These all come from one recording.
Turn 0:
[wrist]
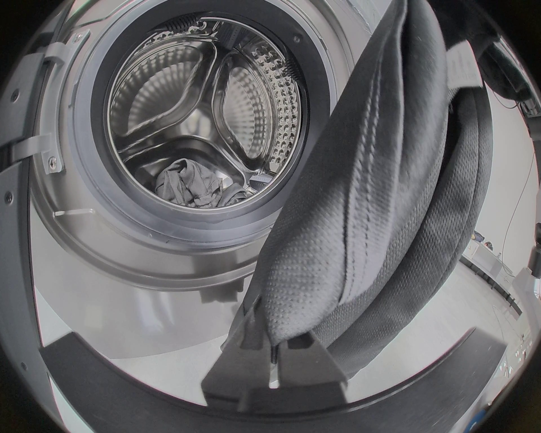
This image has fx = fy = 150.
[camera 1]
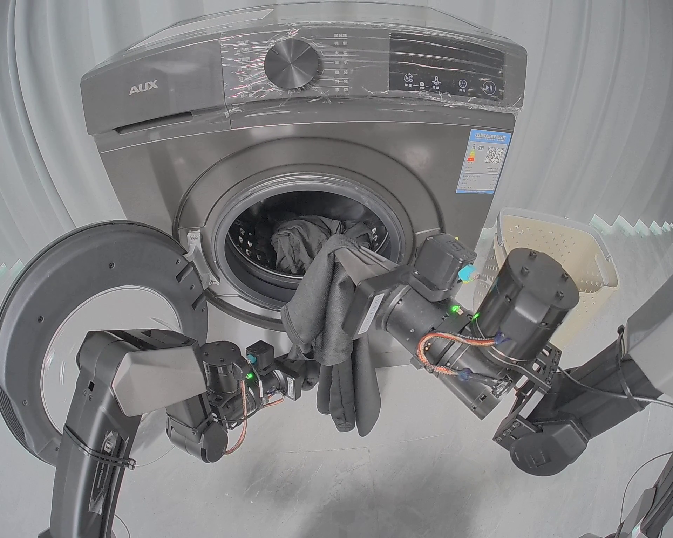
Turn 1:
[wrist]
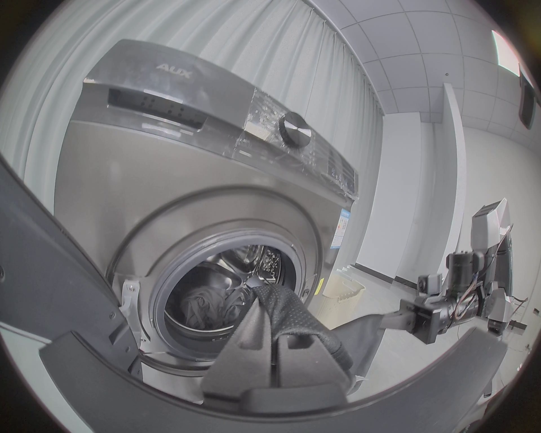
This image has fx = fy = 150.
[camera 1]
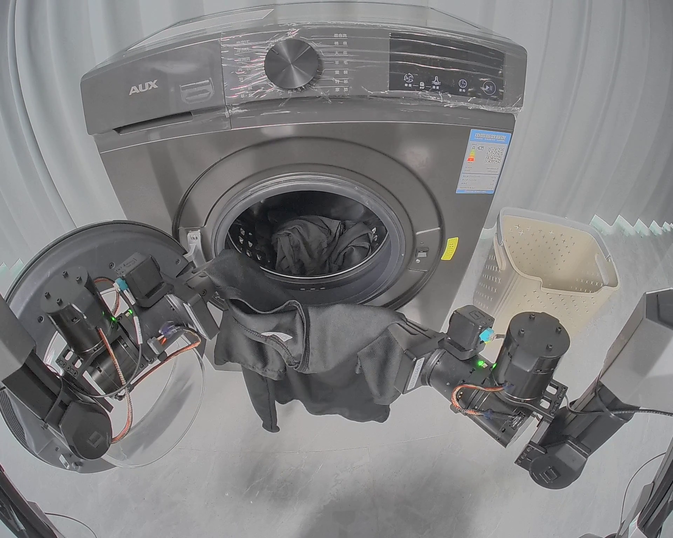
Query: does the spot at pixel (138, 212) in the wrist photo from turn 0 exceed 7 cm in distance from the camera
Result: yes
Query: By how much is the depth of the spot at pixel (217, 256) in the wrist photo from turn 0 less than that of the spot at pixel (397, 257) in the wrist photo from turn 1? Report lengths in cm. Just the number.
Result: 158.3
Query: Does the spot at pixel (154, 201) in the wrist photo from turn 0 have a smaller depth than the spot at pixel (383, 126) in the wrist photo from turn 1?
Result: yes
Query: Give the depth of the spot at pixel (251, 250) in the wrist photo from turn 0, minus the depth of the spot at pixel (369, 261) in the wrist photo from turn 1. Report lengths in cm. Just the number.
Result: -185.1
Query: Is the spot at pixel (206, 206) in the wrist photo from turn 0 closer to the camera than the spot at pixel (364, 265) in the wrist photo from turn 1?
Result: yes
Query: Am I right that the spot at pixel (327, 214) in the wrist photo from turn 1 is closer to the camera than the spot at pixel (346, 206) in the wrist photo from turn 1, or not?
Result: yes
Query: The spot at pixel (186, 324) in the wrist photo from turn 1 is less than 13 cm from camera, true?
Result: no
